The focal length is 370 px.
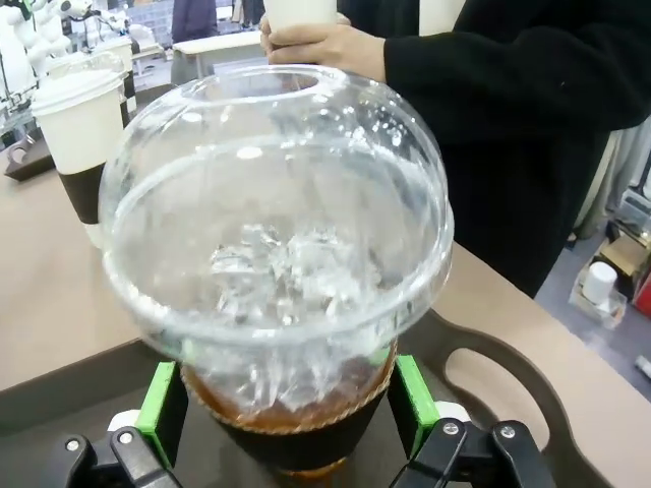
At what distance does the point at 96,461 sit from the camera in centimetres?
7.3

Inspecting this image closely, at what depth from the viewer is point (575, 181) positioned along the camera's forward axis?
1.114 feet

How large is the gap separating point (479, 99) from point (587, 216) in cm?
191.4

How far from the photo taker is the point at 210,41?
186.4 centimetres

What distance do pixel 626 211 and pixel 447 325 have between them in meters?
1.935

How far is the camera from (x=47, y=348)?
0.230 metres

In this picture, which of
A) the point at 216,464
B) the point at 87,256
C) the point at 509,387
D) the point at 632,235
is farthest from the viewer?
the point at 632,235

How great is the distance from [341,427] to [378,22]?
0.487m

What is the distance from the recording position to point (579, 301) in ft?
4.682

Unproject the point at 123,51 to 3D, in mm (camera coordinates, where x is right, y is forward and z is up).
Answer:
(-414, 594, 414)

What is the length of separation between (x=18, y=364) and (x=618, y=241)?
7.057 ft

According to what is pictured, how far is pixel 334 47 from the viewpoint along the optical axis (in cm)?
28.6

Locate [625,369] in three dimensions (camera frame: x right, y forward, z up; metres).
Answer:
(1.303, 1.166, -0.505)

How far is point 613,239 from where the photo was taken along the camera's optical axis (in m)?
1.525

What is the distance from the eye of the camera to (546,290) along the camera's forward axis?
1.543 metres

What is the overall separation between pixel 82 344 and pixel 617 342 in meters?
1.878

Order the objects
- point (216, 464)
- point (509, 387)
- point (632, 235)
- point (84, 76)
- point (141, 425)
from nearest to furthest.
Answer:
1. point (141, 425)
2. point (216, 464)
3. point (509, 387)
4. point (84, 76)
5. point (632, 235)

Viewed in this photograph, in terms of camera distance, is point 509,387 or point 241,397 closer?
point 241,397

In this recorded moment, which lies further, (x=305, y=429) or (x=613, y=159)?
(x=613, y=159)

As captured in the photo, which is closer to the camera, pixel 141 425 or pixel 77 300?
pixel 141 425

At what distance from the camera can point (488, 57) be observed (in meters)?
0.265

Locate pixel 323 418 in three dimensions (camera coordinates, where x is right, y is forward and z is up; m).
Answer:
(-0.001, 0.102, -0.049)

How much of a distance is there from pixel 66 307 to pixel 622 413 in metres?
0.448
